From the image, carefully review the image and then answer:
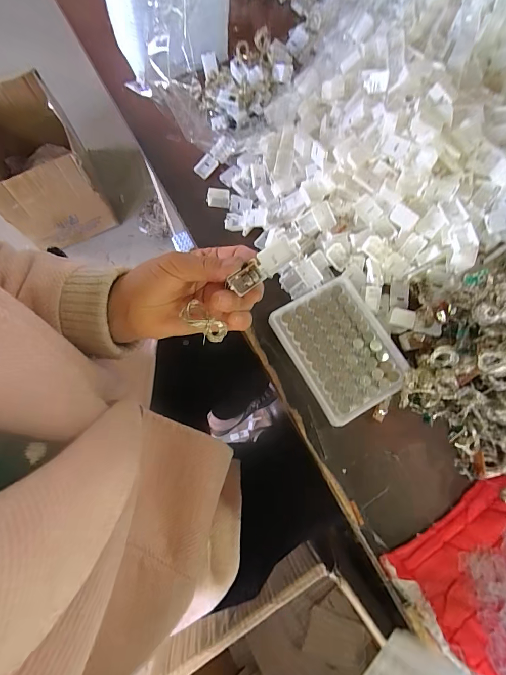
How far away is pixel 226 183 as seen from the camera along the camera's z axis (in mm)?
434

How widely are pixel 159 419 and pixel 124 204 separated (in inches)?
41.11

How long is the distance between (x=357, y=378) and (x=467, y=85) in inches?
12.77

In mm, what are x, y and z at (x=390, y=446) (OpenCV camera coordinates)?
(138, 109, 352)

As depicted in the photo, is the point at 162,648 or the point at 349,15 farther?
the point at 162,648

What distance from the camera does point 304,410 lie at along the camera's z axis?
359 mm

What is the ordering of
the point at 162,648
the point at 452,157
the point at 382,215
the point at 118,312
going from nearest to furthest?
the point at 118,312, the point at 452,157, the point at 382,215, the point at 162,648

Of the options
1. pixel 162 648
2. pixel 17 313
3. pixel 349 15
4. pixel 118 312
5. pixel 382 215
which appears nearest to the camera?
pixel 17 313

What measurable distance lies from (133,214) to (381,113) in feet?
3.40

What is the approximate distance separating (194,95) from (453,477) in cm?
54.2

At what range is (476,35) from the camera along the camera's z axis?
39.0 cm

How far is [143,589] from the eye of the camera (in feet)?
1.08

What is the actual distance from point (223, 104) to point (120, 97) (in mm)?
141

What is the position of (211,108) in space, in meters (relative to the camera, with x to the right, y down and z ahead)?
(-0.053, -0.289, 0.443)

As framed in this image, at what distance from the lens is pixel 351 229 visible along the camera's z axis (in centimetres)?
38.6

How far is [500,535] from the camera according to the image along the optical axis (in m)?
0.32

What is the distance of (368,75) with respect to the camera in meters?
0.38

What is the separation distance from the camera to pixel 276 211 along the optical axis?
401 millimetres

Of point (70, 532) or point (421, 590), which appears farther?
point (421, 590)

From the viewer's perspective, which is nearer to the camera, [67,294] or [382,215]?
[67,294]

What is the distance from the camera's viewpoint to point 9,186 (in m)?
0.94

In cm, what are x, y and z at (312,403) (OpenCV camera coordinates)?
(6.1, 6.8, 36.0)

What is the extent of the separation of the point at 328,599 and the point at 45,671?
0.88 meters
